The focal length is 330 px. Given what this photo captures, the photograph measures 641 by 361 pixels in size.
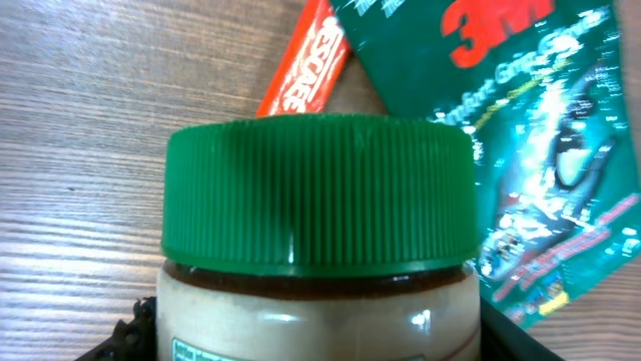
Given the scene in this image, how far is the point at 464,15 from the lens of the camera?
0.152 meters

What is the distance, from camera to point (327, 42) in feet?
0.473

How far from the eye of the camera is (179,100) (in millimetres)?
151

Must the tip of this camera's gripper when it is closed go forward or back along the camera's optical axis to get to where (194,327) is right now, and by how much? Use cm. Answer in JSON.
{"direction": "back", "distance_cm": 3.9}

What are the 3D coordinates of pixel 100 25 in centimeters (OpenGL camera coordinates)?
(-9.3, 6.5, -13.5)

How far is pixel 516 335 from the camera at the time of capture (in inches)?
2.42

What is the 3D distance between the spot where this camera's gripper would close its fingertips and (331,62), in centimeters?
10.2

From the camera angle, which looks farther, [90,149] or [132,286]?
[132,286]

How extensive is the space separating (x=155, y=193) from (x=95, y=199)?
0.027m

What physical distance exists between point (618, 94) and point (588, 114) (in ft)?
0.071

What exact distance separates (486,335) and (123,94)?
0.162 metres

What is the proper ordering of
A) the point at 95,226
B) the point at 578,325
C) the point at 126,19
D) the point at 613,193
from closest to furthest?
the point at 126,19 < the point at 95,226 < the point at 613,193 < the point at 578,325

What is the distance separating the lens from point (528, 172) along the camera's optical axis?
188mm

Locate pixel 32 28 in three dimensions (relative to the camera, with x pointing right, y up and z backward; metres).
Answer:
(-0.117, 0.062, -0.130)

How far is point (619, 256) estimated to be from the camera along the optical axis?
0.230 m

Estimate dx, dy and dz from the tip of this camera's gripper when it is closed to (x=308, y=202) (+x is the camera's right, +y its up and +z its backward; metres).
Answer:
(-0.001, 0.030, 0.043)

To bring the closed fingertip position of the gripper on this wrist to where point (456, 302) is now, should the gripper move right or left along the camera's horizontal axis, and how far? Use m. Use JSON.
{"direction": "right", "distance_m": 0.026}

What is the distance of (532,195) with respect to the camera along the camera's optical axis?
194mm

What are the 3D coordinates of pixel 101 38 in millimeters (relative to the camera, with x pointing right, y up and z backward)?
(-93, 60, -136)

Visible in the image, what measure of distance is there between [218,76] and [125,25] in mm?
42

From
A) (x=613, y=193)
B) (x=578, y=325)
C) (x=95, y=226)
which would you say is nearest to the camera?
(x=95, y=226)

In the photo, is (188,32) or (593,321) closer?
(188,32)

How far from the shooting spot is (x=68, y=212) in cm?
15.6

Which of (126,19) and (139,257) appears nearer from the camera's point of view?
(126,19)

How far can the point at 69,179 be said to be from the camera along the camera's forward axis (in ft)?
0.498

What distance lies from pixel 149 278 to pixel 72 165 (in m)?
0.070
